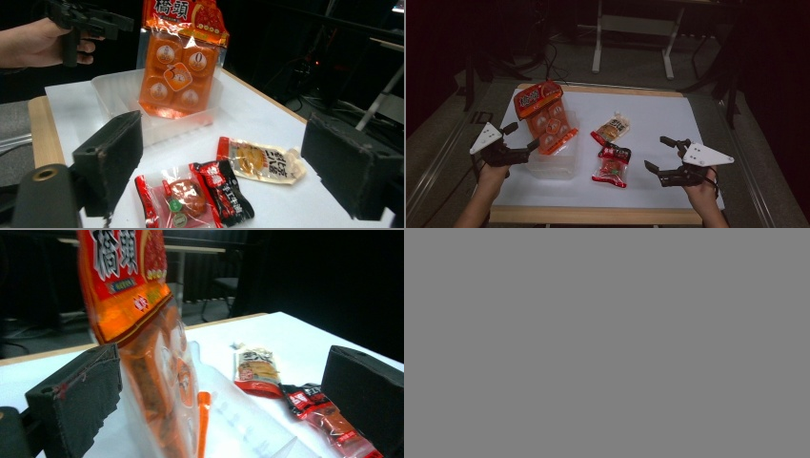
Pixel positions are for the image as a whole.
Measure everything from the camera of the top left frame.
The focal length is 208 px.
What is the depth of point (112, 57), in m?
1.162
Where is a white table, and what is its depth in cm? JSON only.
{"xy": [267, 114], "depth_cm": 53.0}
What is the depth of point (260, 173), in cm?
35.6
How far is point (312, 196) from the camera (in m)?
0.343
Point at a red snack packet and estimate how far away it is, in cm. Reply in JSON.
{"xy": [184, 200], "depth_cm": 28.5}
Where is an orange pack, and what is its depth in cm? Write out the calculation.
Location: (178, 71)
Edges: (147, 57), (218, 60)
Span in pixels = √((218 − 147)² + (60 − 57)²) = 71 px
Real span ≈ 14.9 cm
Distance from the camera = focal length × real span / span in pixels = 208 × 14.9 / 71 = 43.7 cm
